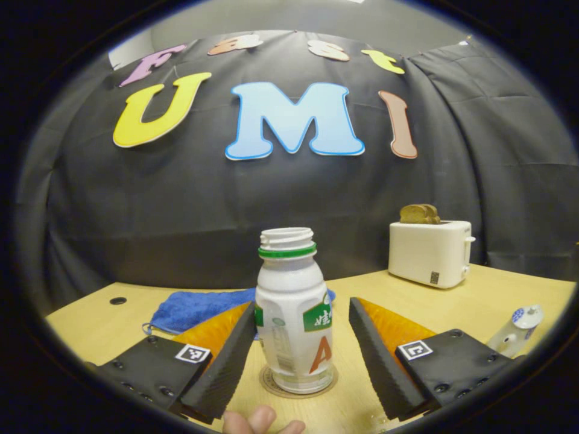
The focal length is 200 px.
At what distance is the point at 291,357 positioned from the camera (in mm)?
106

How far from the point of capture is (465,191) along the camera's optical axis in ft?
1.95

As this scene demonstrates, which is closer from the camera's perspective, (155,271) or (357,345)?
(357,345)

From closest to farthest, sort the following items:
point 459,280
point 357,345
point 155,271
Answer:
point 357,345 → point 459,280 → point 155,271

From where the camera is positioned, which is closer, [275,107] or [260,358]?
[260,358]

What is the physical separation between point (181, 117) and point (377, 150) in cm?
58.4

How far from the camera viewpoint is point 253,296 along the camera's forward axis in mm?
382

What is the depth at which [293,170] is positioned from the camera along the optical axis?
19.35 inches

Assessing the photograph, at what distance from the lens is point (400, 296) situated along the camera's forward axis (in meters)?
0.36

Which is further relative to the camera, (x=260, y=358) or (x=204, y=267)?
(x=204, y=267)

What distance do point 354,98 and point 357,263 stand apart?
0.61 meters

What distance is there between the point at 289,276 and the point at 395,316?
76 millimetres

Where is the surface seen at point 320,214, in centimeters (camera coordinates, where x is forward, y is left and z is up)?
(51.0, -8.1, 0.8)

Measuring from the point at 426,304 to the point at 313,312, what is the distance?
1.164 ft

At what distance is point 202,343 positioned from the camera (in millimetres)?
75

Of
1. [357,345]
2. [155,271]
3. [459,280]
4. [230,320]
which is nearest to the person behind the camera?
[230,320]

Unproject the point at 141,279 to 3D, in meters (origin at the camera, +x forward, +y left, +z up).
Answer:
(0.460, 0.483, -0.222)

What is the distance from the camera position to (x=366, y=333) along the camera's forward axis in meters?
0.09

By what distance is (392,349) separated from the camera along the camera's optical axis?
62 mm

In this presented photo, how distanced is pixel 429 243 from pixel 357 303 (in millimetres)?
374

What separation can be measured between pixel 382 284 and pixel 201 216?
52.1cm

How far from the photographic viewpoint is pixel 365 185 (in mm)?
526

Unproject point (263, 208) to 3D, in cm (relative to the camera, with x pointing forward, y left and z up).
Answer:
(48.8, 6.5, 2.3)
